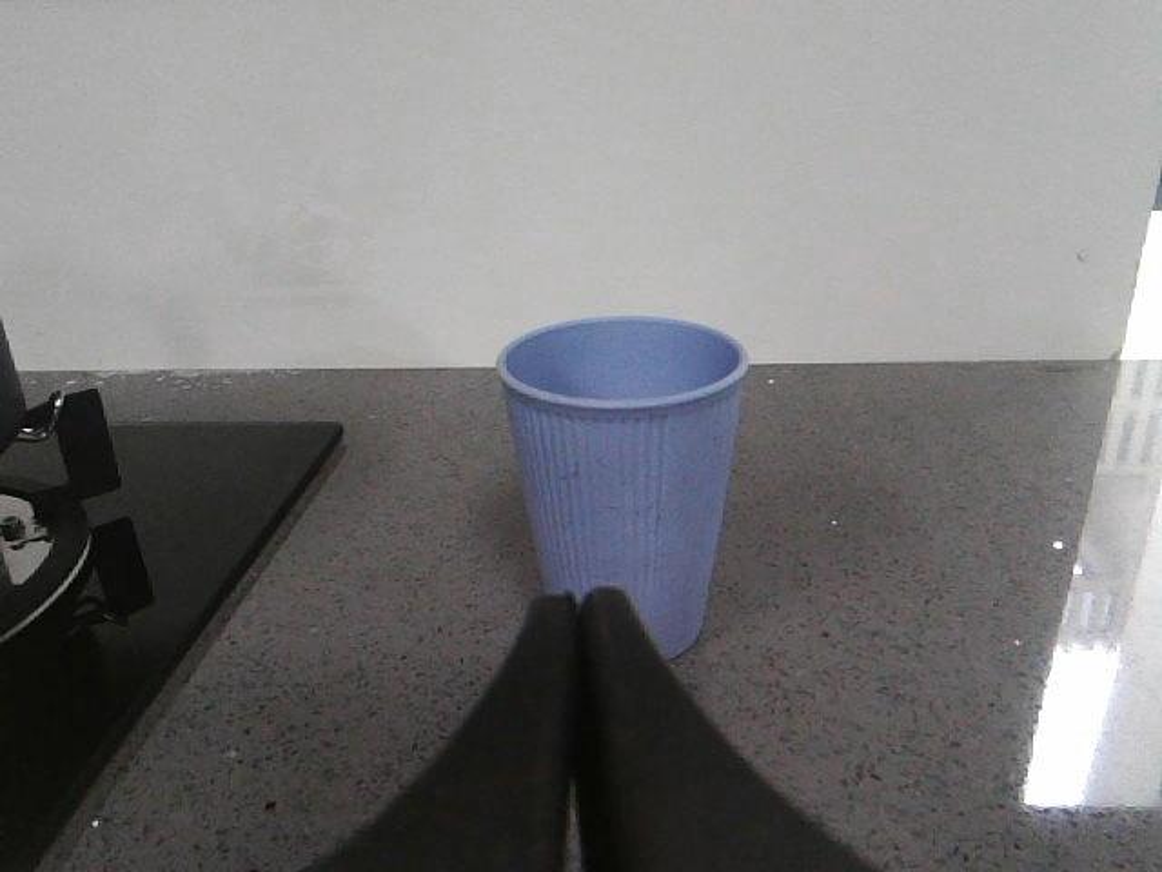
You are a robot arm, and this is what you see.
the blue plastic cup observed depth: 25.6 centimeters
